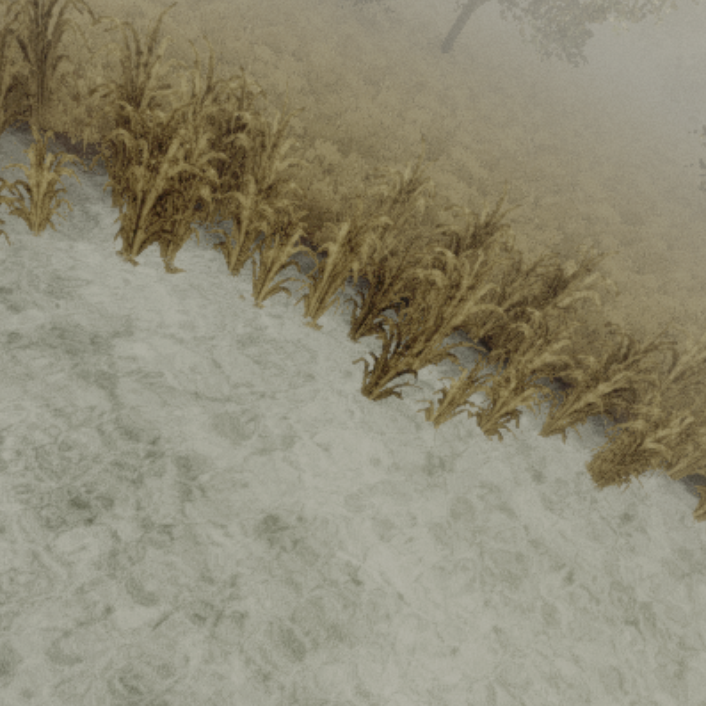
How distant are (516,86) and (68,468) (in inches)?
993

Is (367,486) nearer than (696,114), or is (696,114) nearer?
(367,486)

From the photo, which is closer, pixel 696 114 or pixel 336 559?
pixel 336 559

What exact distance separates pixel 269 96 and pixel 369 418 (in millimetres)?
7853

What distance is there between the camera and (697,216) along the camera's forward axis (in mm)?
19417

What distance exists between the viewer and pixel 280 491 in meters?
5.19

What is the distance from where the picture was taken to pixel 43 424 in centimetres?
456

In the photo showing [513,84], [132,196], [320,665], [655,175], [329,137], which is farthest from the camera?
[513,84]

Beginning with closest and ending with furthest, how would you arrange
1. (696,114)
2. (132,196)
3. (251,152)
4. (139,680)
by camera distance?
(139,680) < (132,196) < (251,152) < (696,114)

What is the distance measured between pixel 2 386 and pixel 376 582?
365 cm

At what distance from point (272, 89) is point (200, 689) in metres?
11.0

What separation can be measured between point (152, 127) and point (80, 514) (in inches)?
157

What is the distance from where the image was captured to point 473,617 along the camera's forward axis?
17.0 ft

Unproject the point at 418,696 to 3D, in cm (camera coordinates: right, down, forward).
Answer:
(50, 270, 445)

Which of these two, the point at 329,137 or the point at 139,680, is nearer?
the point at 139,680

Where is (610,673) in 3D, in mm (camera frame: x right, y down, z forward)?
(2364, 2980, 5420)

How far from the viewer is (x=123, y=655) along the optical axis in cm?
367

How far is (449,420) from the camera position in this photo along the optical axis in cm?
696

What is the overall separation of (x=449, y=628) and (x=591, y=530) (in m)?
2.50

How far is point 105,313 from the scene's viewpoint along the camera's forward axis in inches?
225

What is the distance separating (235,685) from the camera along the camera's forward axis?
12.7 ft

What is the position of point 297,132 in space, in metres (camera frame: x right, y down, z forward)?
(-1.05, -4.01, 10.46)

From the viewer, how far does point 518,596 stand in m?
5.58
